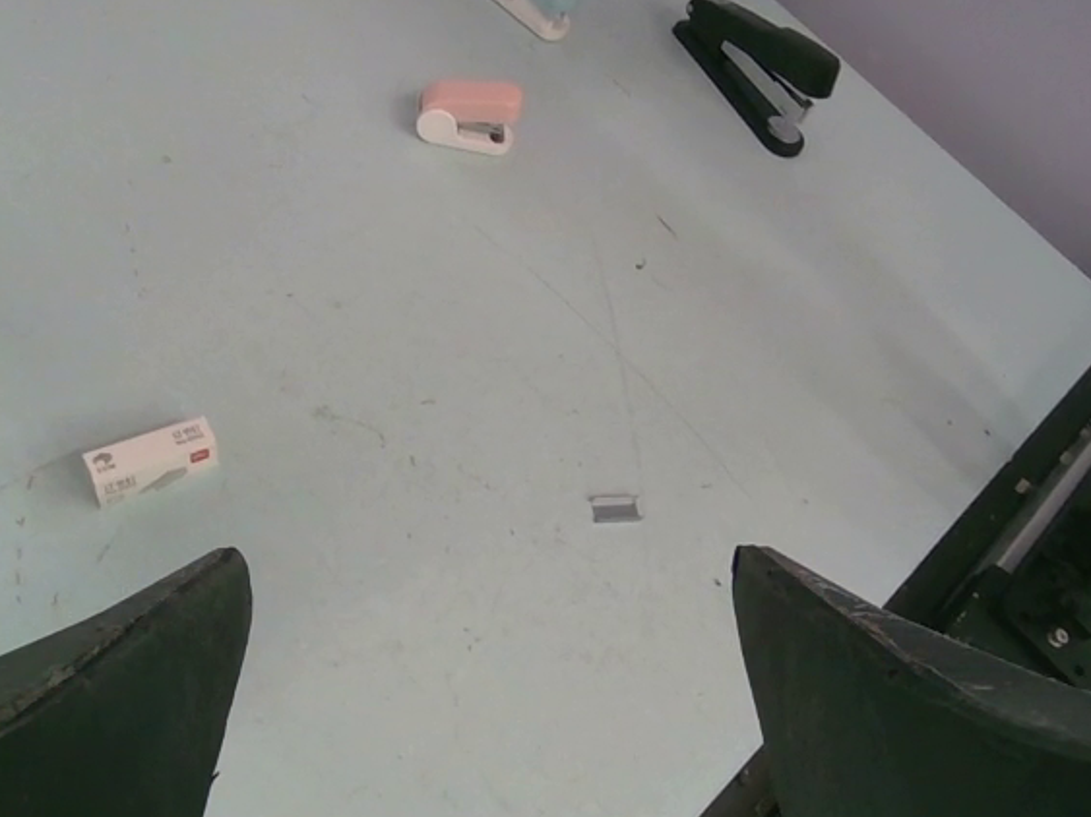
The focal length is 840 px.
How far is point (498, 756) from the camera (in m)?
0.372
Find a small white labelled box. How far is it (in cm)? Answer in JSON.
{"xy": [142, 463], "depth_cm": 36.0}
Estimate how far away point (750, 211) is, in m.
0.599
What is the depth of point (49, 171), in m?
0.452
